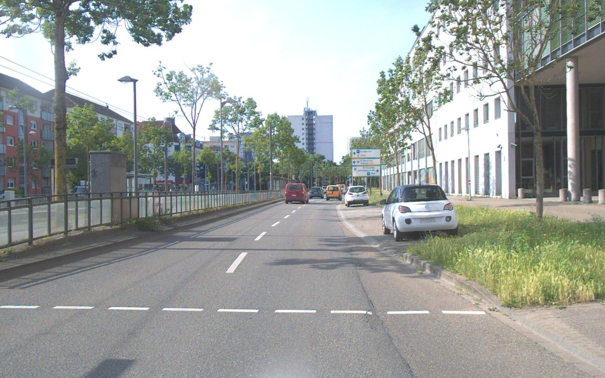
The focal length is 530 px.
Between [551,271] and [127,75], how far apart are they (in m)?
14.3

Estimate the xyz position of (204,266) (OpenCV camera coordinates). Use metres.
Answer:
(-1.88, 1.43, 10.27)

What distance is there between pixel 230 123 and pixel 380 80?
14.5 m

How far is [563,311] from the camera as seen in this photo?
6.32m

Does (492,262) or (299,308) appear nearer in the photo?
(299,308)

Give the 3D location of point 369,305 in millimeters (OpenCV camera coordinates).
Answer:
(875, 1448, 6954)

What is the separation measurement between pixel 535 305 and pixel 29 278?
25.9 ft

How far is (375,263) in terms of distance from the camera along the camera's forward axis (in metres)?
10.4

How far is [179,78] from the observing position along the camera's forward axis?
27.0 meters

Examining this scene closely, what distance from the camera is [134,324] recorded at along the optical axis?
6.05 m

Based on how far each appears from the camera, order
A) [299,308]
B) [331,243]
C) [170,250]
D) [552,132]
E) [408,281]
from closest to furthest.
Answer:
[299,308]
[408,281]
[170,250]
[331,243]
[552,132]

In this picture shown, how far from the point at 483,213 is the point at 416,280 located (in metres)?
9.54

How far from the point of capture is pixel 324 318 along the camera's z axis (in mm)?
6511

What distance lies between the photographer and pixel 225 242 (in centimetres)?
1463

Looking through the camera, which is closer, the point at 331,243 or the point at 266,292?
the point at 266,292

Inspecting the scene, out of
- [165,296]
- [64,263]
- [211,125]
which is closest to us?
[165,296]

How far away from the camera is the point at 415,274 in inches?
359

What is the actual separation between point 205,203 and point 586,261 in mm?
20493

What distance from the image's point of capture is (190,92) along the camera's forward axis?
26913 millimetres

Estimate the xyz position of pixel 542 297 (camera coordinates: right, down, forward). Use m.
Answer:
(2.97, 1.28, 6.60)

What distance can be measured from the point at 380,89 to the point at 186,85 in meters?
10.2

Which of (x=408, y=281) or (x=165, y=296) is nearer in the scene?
(x=165, y=296)

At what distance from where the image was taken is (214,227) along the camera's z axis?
19874 mm
